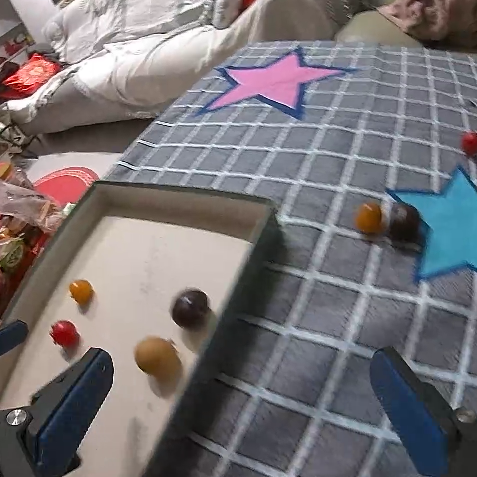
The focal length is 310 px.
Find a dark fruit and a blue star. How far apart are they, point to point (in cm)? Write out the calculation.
Dark fruit: at (191, 306), depth ≈ 19.3 cm
Blue star: at (471, 234), depth ≈ 18.4 cm
Offset in the image plane ≈ 21.2 cm
Depth offset = 19.3 - 18.4 = 0.9 cm
Distance = √(offset in the image plane² + depth offset²) = √(21.2² + 0.9²) = 21.2 cm
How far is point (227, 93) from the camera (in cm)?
39.3
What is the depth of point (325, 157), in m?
0.27
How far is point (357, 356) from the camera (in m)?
0.17
